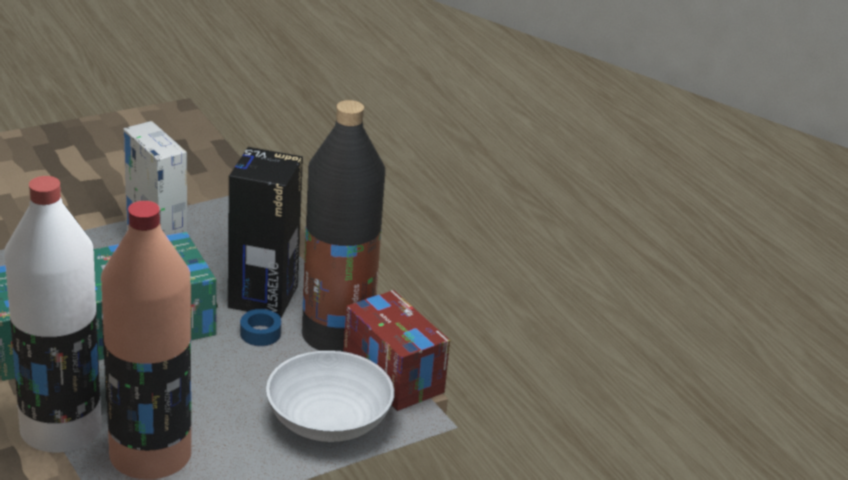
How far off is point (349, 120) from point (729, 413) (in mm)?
1828

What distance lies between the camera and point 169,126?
2.29 meters

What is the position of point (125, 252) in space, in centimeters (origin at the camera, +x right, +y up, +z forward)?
(-29.2, -1.2, 152.4)

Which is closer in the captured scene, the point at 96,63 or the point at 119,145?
the point at 119,145

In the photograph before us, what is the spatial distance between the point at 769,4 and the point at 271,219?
279.3 centimetres

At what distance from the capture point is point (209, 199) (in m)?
2.12

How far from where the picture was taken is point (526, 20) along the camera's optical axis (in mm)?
4800

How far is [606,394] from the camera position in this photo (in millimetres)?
3337

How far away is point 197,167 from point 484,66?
2.50 meters

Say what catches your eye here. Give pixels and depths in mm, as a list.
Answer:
- box (399, 346): 1748 mm

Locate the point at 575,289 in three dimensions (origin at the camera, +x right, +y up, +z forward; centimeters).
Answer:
(35.7, -11.6, 366.3)

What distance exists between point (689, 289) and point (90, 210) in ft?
6.40

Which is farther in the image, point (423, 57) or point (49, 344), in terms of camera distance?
point (423, 57)

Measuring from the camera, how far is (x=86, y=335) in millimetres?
1616

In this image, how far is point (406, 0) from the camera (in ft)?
16.27

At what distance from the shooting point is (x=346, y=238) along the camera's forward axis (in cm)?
176.6

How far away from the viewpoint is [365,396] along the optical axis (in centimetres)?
177.4
